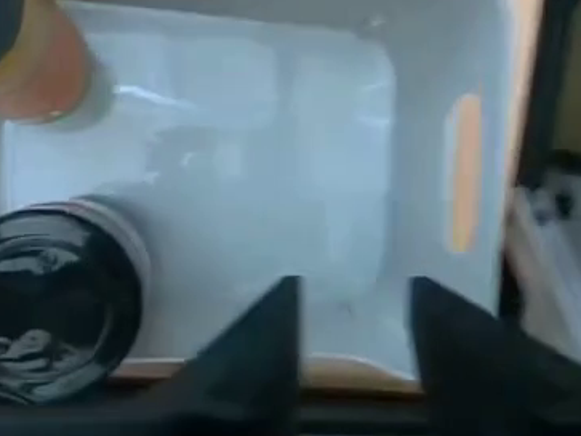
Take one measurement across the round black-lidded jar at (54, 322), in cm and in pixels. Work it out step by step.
Actual size: about 4.7 cm
Endpoints: (2, 217), (86, 386)
Size in pixels = sqrt((86 - 2)^2 + (386 - 217)^2) = 189 px
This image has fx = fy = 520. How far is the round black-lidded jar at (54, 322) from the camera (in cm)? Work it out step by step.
Depth = focal length * actual size / size in pixels = 520 * 4.7 / 189 = 12.9 cm
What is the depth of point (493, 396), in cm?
6.7
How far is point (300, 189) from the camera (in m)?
0.235
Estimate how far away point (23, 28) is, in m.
0.126
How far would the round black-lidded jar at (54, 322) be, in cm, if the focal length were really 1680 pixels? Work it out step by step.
Depth = focal length * actual size / size in pixels = 1680 * 4.7 / 189 = 41.8 cm
